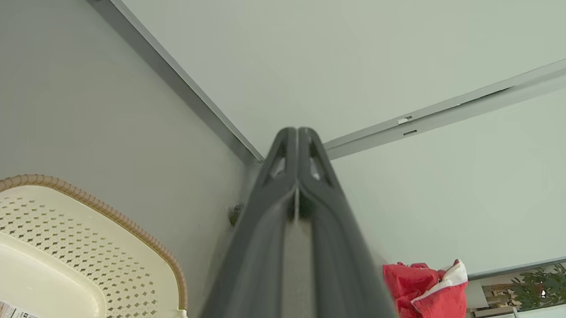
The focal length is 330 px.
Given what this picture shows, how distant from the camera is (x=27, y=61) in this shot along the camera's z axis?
508 mm

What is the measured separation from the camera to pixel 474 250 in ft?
4.225

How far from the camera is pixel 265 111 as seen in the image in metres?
0.811

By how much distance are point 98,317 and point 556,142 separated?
1081mm

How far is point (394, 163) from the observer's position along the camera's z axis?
3.073 feet

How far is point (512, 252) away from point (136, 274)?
4.508 ft

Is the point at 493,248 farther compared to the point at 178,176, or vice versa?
the point at 493,248

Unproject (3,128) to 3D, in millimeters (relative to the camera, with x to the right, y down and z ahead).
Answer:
(-399, -43, 459)

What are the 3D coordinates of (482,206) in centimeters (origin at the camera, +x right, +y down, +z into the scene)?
(64.8, 15.3, 107.1)

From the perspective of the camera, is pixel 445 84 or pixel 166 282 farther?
pixel 445 84

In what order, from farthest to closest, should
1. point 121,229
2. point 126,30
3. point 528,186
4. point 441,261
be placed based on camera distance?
point 441,261, point 528,186, point 126,30, point 121,229

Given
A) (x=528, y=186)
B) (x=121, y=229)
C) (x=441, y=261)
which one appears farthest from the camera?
(x=441, y=261)

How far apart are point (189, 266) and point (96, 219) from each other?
32.3 cm

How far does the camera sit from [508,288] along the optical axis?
181.77 inches

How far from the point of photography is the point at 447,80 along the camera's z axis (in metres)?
0.715

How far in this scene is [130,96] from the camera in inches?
26.70

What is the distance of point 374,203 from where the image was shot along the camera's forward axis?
3.560ft

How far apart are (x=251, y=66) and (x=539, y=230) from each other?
3.834 ft

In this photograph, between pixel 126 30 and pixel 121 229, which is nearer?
pixel 121 229

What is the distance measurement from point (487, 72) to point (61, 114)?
0.840m

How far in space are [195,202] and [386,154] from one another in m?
0.517

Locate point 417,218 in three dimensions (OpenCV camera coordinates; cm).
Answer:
(46.0, 20.1, 113.9)

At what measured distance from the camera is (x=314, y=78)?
730 mm
